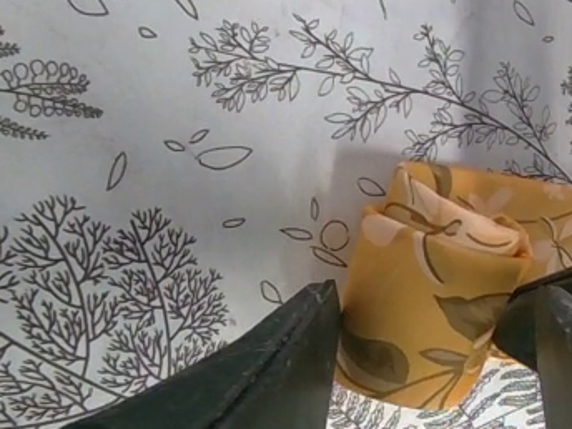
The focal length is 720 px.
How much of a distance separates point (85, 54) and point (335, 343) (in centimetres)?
7.1

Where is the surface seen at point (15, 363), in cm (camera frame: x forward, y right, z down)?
(14.4, -4.8, 2.7)

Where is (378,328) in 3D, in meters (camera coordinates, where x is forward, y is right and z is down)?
(0.142, 0.019, 0.023)

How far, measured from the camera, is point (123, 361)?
0.498 feet

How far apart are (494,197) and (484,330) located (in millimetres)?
45

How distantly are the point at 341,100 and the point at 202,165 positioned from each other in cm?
3.4

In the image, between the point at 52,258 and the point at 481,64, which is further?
the point at 481,64

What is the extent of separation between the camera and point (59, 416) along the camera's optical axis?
14.9 cm

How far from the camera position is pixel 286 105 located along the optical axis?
0.156 metres

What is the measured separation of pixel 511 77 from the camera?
18.0 centimetres

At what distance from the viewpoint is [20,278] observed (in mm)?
142

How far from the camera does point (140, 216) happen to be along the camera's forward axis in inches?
5.82

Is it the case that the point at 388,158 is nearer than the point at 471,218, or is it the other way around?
the point at 471,218

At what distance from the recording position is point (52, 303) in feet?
0.473

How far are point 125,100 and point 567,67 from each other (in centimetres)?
11.7

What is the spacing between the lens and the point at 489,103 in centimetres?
17.8

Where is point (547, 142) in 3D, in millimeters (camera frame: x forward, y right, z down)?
(189, 73, -20)

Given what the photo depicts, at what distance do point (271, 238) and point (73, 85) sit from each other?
0.049 meters

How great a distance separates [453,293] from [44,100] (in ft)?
0.271

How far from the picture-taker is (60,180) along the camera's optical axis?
0.141 m

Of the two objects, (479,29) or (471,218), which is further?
(479,29)
